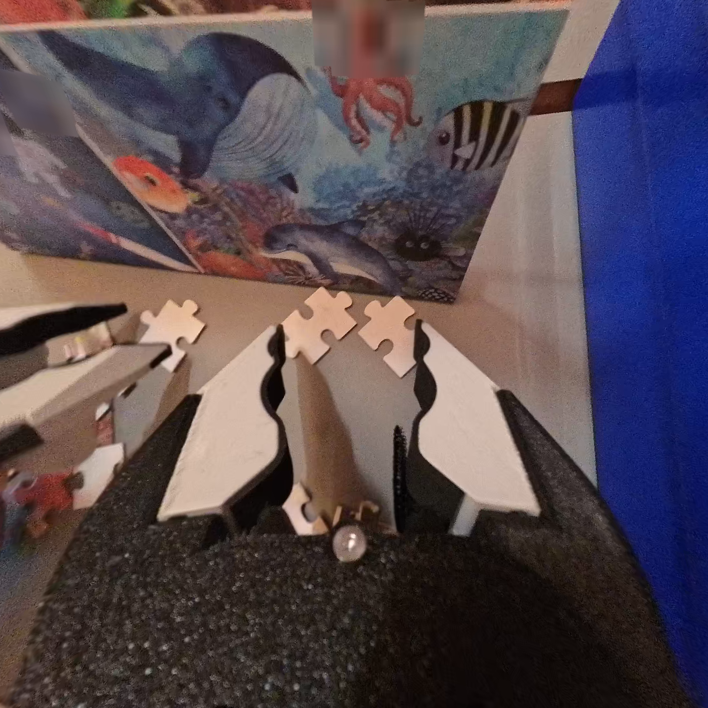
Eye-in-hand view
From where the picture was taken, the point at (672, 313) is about 9.5 centimetres away.
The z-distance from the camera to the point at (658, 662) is 4.2 centimetres.
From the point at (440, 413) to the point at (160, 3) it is 12.5 centimetres.
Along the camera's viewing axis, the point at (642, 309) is 11.0 centimetres out.
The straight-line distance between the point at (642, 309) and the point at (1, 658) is 36.2 centimetres.
